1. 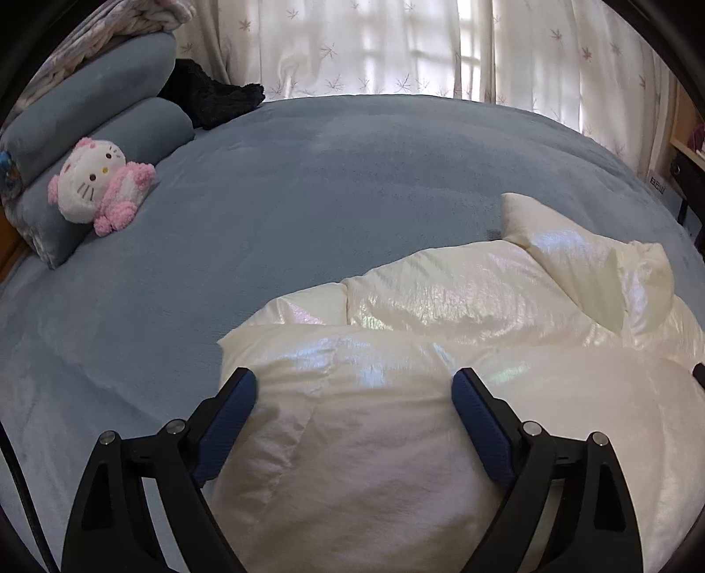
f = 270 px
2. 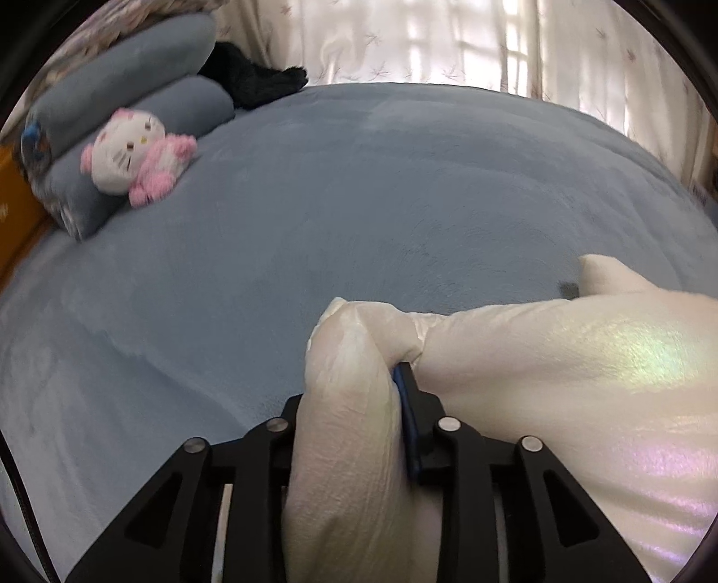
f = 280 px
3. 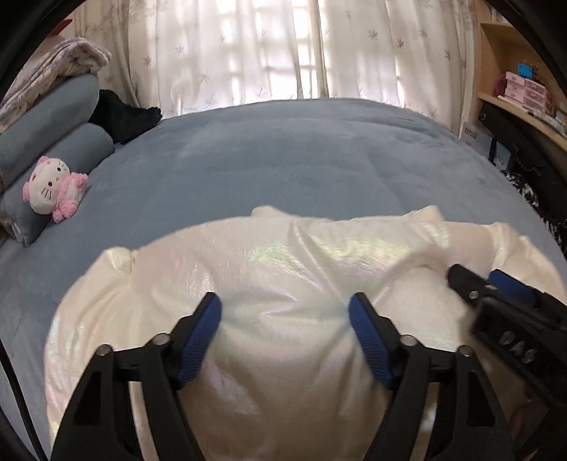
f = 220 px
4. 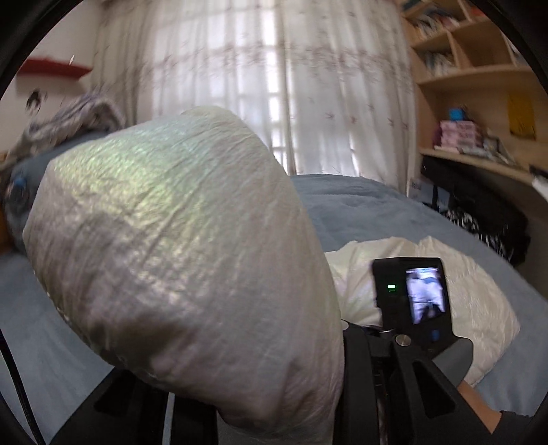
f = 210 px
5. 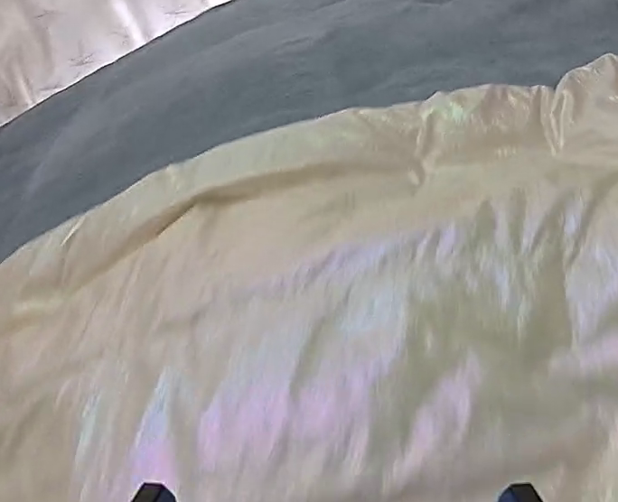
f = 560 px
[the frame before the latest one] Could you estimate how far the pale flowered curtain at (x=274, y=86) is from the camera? Depth: 104.8 centimeters.
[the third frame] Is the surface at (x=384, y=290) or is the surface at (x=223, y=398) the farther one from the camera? The more distant is the surface at (x=384, y=290).
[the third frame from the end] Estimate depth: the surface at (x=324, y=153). Somewhere near 42.9 centimeters.
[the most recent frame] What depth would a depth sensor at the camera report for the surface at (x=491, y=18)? I'd estimate 53.9 centimeters.
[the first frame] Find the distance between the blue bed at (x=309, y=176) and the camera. Depth: 33.1 centimeters.
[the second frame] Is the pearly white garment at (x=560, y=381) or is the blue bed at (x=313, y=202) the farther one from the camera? It's the blue bed.
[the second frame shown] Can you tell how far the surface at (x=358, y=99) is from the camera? About 54.3 centimeters from the camera.
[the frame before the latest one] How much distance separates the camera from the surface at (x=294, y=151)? The camera is 122.2 centimeters from the surface at (x=294, y=151).
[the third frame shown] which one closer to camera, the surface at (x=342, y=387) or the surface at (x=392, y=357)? The surface at (x=392, y=357), I think.
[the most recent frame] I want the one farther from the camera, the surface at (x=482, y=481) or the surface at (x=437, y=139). The surface at (x=437, y=139), it's more distant.
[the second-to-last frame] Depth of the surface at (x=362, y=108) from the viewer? Estimated at 105.8 centimeters.
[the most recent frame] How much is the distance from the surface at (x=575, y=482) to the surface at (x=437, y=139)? 18.2 centimeters
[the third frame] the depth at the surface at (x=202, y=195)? Depth: 35.2 centimeters.
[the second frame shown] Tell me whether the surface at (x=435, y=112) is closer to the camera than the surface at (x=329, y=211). No.
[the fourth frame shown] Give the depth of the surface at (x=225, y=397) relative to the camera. The camera is 4.5 centimeters from the surface at (x=225, y=397).
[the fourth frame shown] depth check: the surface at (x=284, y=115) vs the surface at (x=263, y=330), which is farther The surface at (x=284, y=115).
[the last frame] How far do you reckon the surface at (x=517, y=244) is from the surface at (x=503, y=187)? roughly 3.5 centimeters
